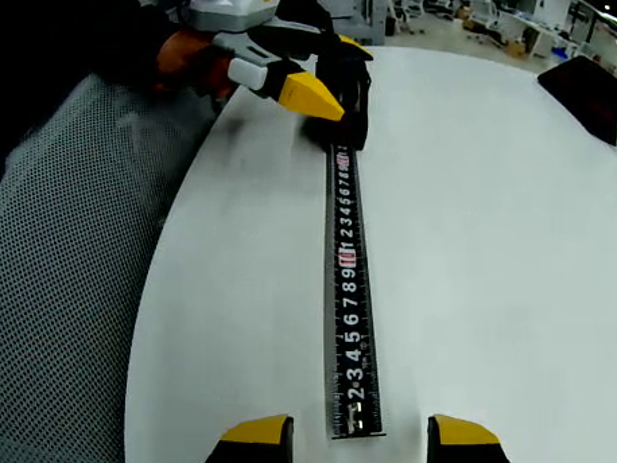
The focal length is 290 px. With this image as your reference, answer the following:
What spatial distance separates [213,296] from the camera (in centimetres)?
18.4

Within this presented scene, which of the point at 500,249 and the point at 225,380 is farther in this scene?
the point at 500,249

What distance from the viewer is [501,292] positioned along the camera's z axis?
153 millimetres

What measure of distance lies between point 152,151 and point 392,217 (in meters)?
0.26

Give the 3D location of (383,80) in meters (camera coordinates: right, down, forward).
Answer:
(0.097, -0.224, 0.364)

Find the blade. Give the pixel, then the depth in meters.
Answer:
(352, 298), 0.157 meters

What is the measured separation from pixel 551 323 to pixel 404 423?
0.12 m

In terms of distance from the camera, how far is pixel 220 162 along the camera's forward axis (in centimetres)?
28.3

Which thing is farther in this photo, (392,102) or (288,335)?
(392,102)

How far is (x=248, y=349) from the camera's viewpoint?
15.7cm

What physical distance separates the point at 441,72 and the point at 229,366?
49.4cm

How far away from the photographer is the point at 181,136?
31.4 centimetres

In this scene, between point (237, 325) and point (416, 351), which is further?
point (237, 325)

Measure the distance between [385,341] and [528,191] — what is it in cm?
19.8

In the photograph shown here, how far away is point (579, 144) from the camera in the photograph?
25.6cm

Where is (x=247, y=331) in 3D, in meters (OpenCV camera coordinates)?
(-0.039, 0.060, 0.165)

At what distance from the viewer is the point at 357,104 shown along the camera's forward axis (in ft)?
0.78

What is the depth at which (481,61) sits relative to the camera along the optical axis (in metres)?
0.45
